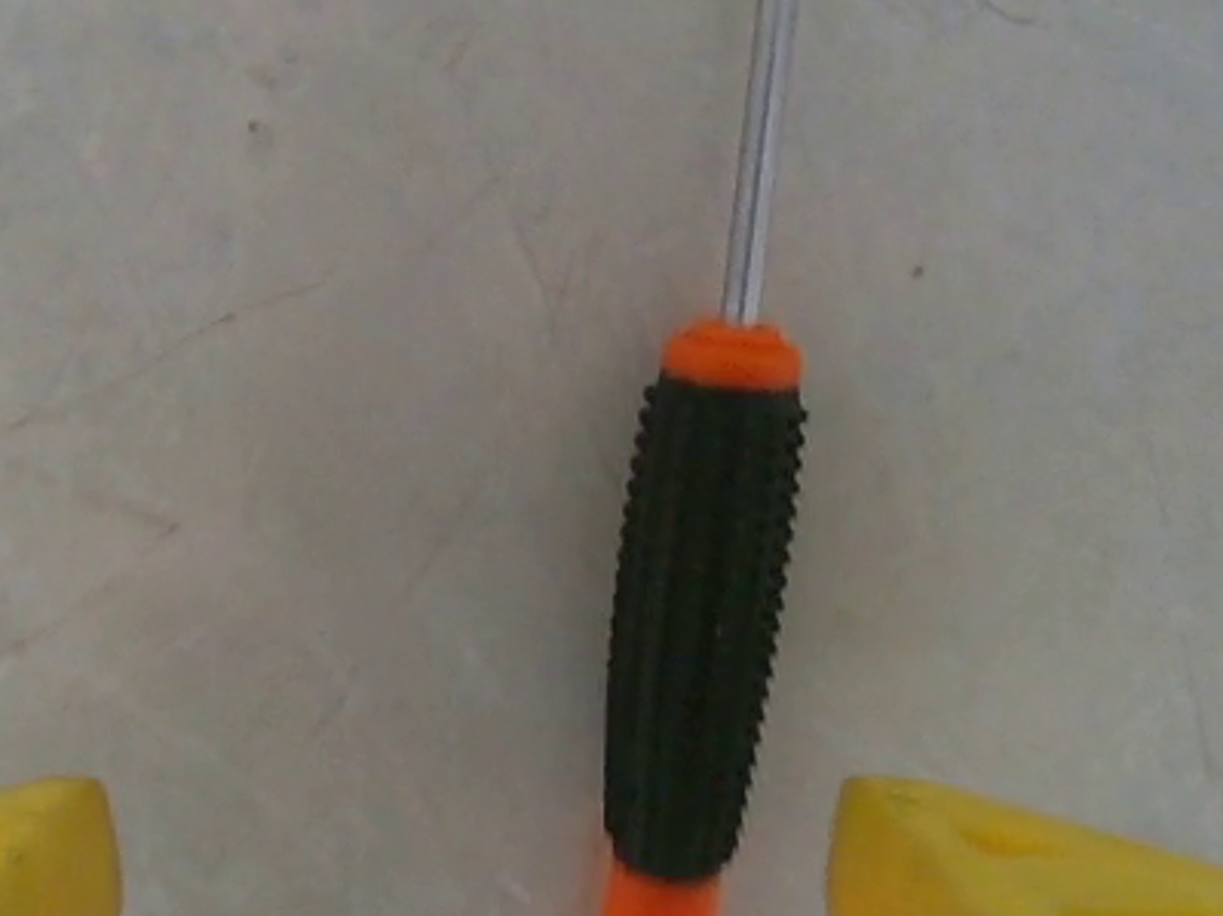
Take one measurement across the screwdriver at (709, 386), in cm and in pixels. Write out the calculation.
Physical size ~ 1.1 cm
Edge pixels: (658, 380), (797, 399)
Size in pixels = sqrt((797 - 658)**2 + (399 - 380)**2) = 140 px
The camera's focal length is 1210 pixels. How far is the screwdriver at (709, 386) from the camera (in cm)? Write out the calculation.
Depth = focal length * physical size / size in pixels = 1210 * 1.1 / 140 = 9.5 cm
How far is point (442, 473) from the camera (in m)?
0.104
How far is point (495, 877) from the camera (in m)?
0.112
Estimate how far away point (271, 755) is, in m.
0.110
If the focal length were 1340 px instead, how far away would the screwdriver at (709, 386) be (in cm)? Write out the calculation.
Depth = focal length * physical size / size in pixels = 1340 * 1.1 / 140 = 10.5 cm
